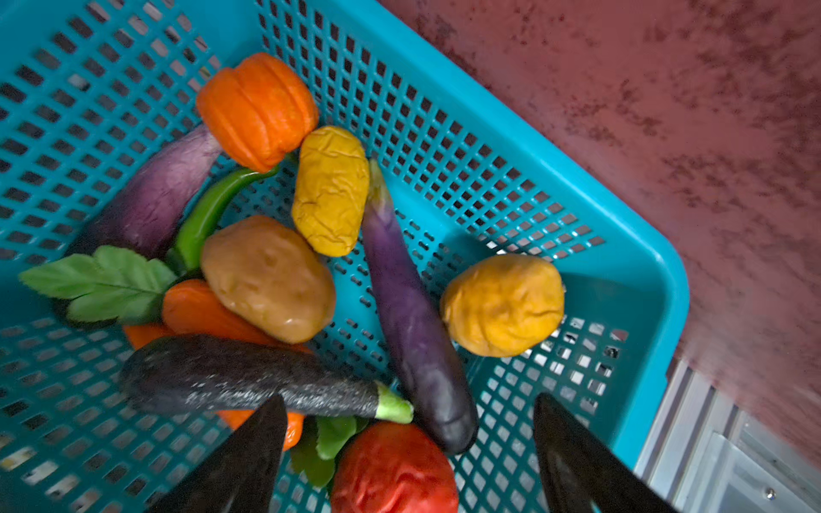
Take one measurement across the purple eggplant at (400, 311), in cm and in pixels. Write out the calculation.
Actual span ≈ 3.7 cm
Edge pixels: (379, 320), (430, 300)
Span in pixels = √((430 − 379)² + (320 − 300)²) = 55 px
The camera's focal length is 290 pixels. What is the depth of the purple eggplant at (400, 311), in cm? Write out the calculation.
Depth = focal length × actual span ÷ span in pixels = 290 × 3.7 ÷ 55 = 19.5 cm
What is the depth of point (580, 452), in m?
0.068
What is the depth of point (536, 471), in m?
0.167
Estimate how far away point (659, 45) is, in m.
0.098
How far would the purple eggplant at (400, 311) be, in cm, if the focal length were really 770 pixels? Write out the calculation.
Depth = focal length × actual span ÷ span in pixels = 770 × 3.7 ÷ 55 = 51.8 cm
